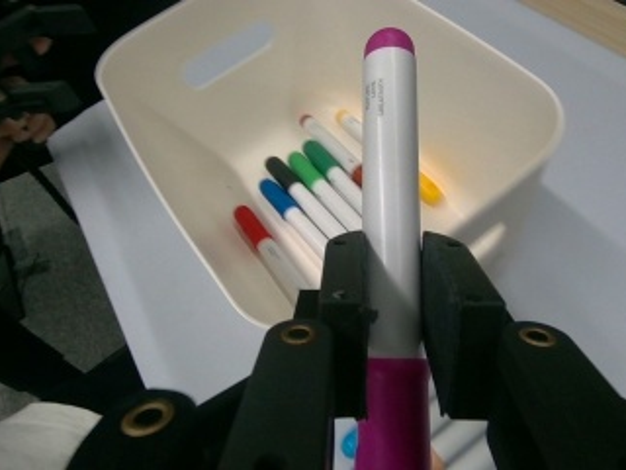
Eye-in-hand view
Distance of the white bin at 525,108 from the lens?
The white bin at 525,108 sits about 209 millimetres away.

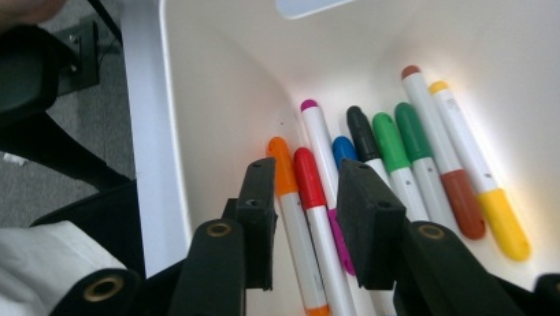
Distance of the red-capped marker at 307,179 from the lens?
The red-capped marker at 307,179 sits about 216 millimetres away.

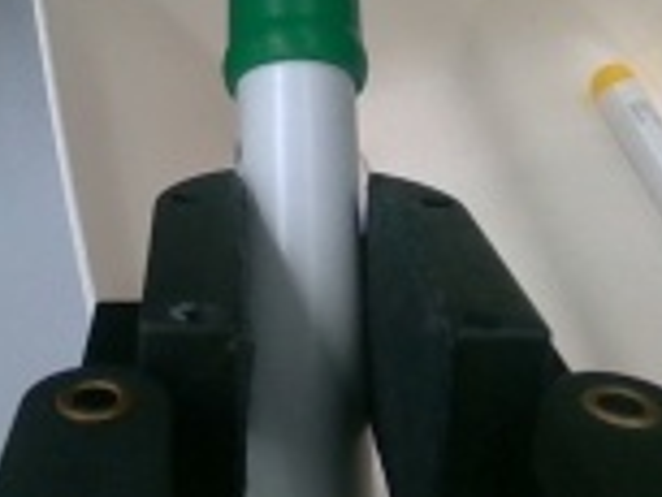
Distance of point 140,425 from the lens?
Point 140,425 sits about 67 millimetres away.

